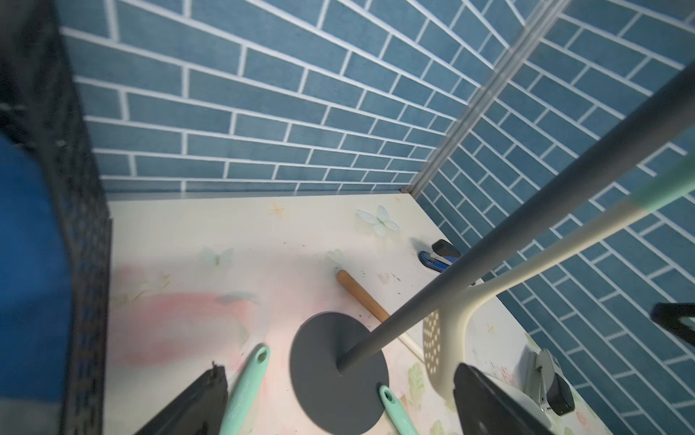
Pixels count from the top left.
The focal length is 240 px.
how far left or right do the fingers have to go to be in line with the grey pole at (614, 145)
My estimate is 11.8 centimeters right.

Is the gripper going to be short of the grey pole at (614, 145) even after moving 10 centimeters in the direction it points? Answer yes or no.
no

